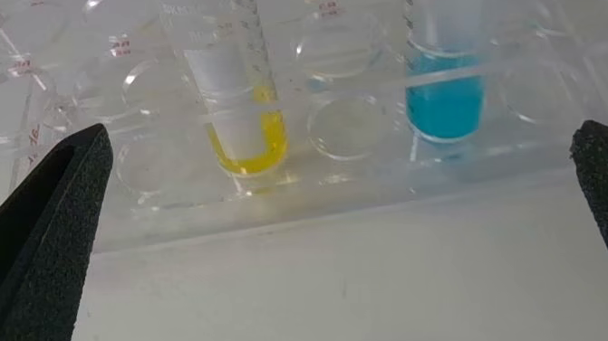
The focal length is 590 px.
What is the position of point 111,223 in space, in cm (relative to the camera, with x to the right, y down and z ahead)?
(-8.3, 2.3, 25.2)

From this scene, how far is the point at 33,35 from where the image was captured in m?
0.32

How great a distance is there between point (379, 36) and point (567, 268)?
0.14 m

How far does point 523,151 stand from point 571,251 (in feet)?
0.15

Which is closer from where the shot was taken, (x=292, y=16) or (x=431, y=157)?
(x=431, y=157)

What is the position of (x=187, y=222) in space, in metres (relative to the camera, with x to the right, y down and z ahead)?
(-0.049, 0.022, 0.248)

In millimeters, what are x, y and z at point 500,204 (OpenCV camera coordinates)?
(80, 14, 238)

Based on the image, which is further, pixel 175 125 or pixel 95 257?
pixel 175 125

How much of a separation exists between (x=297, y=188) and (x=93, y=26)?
0.525 feet

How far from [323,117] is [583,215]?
11.6cm

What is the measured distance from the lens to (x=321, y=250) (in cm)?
23.7

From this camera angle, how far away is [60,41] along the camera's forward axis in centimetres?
31.8

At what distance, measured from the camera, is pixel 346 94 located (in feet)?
0.90

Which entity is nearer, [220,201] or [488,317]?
[488,317]

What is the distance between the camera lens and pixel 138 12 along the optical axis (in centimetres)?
32.3

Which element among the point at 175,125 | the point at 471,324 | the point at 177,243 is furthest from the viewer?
the point at 175,125

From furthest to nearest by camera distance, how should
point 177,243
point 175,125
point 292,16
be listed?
point 292,16, point 175,125, point 177,243

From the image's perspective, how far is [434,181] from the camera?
0.25 metres

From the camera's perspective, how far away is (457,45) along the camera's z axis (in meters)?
0.19

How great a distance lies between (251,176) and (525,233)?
0.376 feet

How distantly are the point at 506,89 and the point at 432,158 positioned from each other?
51 millimetres

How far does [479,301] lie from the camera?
219 mm

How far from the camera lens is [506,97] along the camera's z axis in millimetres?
263
